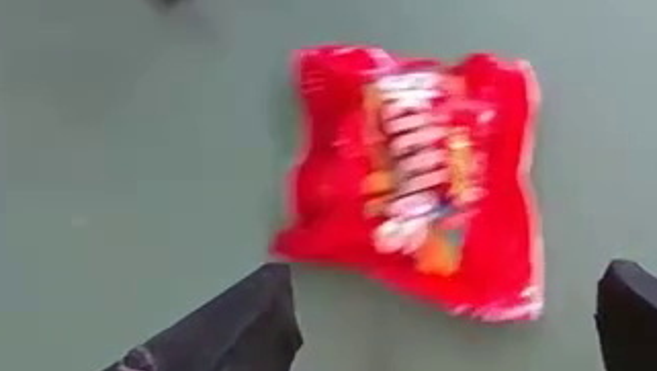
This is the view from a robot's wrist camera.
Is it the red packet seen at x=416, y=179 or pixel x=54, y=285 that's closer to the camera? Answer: The red packet seen at x=416, y=179
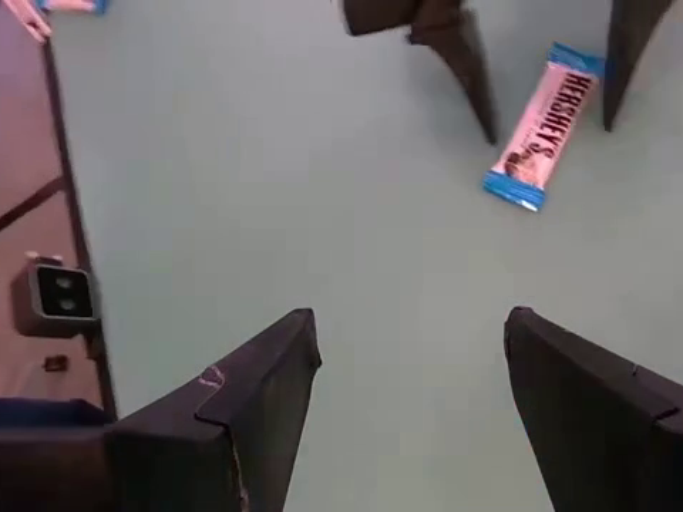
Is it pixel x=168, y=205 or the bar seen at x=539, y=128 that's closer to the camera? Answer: The bar seen at x=539, y=128
